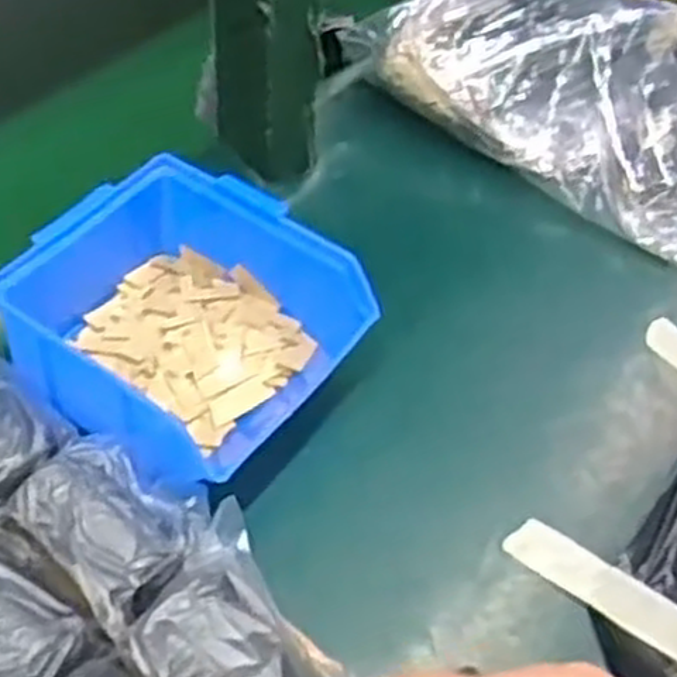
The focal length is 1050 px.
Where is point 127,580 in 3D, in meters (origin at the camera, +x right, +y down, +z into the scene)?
(-0.078, 0.089, 0.395)

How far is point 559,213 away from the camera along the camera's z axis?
61.2 cm

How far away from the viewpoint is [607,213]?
60.5cm

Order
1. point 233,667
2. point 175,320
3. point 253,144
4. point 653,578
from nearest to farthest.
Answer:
point 233,667
point 653,578
point 175,320
point 253,144

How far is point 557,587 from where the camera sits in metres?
0.458

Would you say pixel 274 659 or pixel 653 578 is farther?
pixel 653 578

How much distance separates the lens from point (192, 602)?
0.386 metres

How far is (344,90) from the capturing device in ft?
2.183

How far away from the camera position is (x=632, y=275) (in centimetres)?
59.1

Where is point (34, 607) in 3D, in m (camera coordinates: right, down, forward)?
(-0.109, 0.096, 0.380)

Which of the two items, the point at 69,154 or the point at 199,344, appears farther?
the point at 69,154

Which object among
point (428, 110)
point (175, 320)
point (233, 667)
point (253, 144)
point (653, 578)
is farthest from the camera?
point (428, 110)

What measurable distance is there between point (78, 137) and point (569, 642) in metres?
0.397

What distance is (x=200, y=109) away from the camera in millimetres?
616

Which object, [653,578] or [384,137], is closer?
[653,578]

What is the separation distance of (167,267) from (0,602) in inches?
8.30

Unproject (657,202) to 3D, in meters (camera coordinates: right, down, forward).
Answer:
(0.187, -0.080, 0.614)

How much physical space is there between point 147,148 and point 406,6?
182 millimetres

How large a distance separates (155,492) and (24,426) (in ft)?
0.197

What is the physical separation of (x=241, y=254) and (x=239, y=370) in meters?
0.061

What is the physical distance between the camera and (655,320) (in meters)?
0.567

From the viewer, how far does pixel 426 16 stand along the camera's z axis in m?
0.628

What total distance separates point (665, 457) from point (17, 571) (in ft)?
0.976
